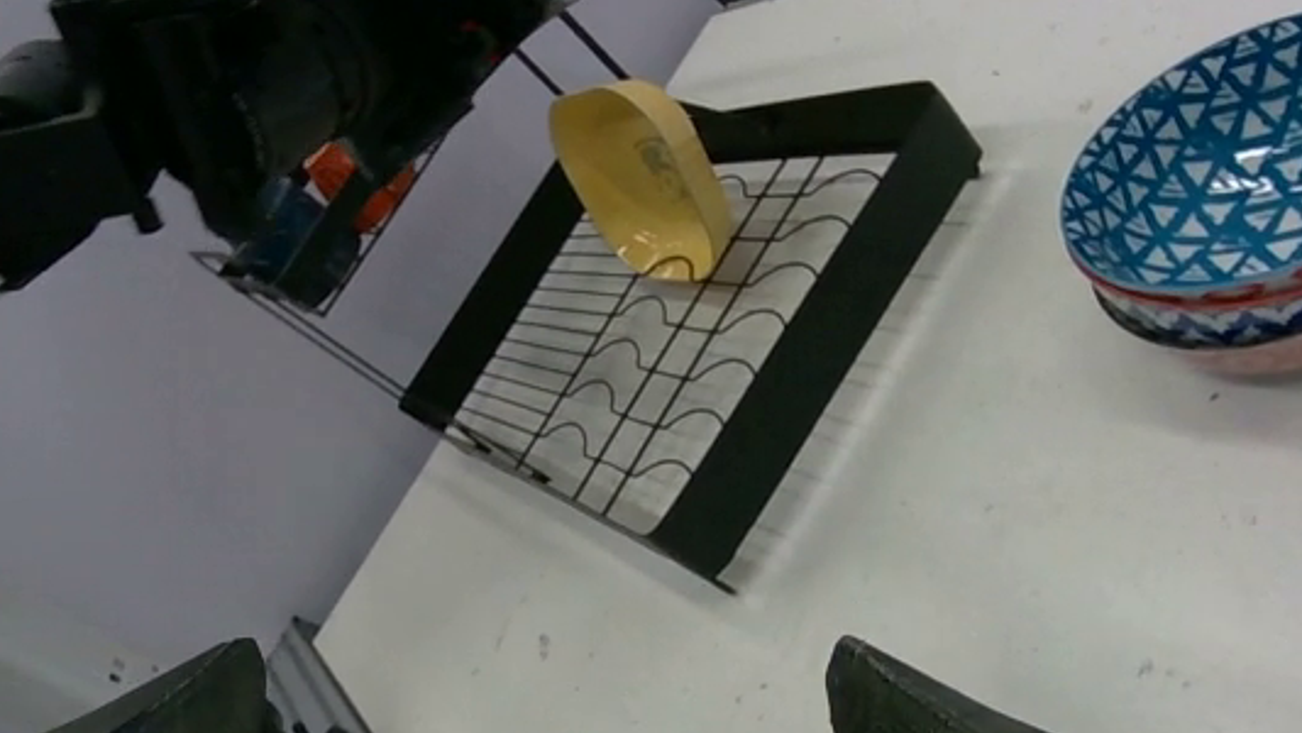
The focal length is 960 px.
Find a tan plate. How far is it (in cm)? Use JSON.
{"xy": [631, 150], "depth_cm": 67.0}
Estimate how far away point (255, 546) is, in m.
0.879
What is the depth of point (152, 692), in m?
0.115
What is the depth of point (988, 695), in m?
0.385
